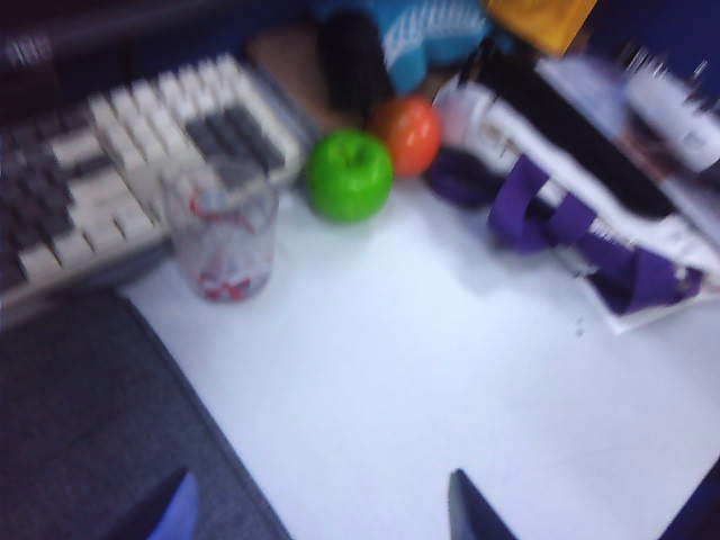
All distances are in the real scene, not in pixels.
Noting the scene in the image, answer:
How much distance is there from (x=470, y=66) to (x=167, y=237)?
367mm

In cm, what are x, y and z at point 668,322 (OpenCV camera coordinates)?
(28.9, 4.9, 49.7)

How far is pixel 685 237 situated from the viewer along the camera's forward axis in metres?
0.491

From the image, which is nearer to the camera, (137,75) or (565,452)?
(565,452)

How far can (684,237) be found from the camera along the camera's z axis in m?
0.491

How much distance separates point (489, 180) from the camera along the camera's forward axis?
0.492 m

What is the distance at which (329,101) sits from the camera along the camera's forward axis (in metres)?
0.538

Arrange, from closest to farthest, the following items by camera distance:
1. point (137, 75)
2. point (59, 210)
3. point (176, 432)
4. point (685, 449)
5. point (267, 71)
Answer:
point (176, 432)
point (59, 210)
point (685, 449)
point (137, 75)
point (267, 71)

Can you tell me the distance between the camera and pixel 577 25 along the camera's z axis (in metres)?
0.591

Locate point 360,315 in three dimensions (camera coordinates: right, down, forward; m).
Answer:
(-0.008, 0.038, 0.440)

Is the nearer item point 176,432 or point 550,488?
point 176,432

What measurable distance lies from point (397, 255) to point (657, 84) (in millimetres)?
333

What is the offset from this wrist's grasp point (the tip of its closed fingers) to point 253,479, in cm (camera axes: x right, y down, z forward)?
(-7.1, 10.7, 26.1)

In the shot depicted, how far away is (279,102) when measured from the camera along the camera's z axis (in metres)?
0.518

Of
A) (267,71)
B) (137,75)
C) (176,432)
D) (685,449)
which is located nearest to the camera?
(176,432)

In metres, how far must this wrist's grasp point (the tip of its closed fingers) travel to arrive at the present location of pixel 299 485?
0.290

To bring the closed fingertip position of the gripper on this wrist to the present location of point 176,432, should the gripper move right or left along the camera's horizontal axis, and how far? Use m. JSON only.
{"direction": "left", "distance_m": 0.120}

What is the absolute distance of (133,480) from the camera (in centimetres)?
32.4

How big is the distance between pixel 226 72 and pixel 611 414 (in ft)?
1.506

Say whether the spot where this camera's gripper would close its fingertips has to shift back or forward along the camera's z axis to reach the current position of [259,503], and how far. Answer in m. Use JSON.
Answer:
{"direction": "forward", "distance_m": 0.237}

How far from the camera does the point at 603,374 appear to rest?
17.83 inches

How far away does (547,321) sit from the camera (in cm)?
47.2

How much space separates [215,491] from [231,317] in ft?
0.445

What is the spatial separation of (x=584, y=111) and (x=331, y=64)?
26.4cm

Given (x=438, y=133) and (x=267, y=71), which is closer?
(x=438, y=133)

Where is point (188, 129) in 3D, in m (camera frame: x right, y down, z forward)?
(-0.158, -0.124, 0.448)

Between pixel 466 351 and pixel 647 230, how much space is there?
21.7cm
